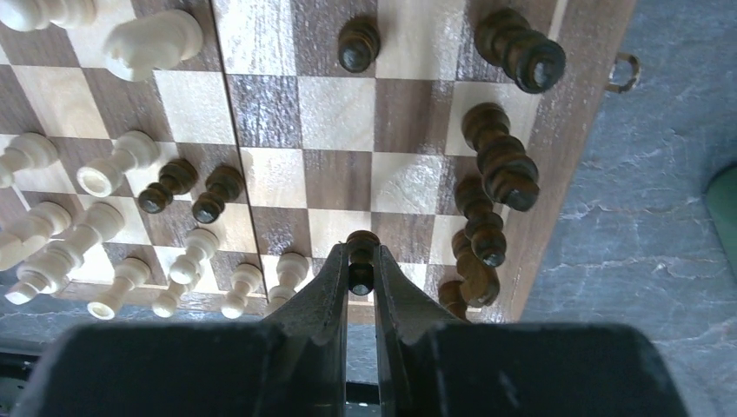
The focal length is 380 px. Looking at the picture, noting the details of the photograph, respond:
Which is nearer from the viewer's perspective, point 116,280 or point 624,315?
point 116,280

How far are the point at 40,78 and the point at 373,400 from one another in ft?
1.011

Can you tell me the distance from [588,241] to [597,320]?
70 millimetres

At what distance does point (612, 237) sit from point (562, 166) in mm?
79

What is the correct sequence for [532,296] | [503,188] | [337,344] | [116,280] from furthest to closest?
[532,296] > [116,280] > [503,188] > [337,344]

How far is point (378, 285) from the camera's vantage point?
0.102 metres

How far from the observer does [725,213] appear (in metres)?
0.171

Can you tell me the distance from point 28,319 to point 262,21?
31.7 cm

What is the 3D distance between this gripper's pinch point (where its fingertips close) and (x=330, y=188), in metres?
0.037

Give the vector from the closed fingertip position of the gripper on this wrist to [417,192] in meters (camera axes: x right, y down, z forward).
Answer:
(0.025, -0.025, 0.019)

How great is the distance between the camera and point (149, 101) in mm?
153

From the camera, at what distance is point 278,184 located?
0.171 metres

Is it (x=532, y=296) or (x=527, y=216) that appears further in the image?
(x=532, y=296)

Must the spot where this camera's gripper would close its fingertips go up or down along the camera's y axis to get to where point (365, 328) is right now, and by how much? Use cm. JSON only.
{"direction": "down", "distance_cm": 6.7}

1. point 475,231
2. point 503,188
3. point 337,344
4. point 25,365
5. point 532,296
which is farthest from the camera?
point 25,365

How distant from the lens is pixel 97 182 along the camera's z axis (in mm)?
142

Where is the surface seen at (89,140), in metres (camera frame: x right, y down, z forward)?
(-0.124, -0.031, 0.166)

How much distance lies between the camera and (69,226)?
0.194m

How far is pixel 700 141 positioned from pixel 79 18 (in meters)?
0.260

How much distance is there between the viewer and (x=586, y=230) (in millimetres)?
203

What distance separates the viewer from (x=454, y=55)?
0.442ft

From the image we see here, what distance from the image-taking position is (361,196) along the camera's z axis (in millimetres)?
172

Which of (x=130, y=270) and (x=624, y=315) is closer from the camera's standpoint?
(x=130, y=270)

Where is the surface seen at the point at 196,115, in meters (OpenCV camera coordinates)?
(-0.071, -0.039, 0.155)

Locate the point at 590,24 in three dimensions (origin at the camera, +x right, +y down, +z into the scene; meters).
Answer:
(0.076, -0.063, 0.126)

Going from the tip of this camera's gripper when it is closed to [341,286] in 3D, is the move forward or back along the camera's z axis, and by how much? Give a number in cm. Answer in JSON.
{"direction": "back", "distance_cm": 4.9}

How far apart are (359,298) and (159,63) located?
0.478 ft
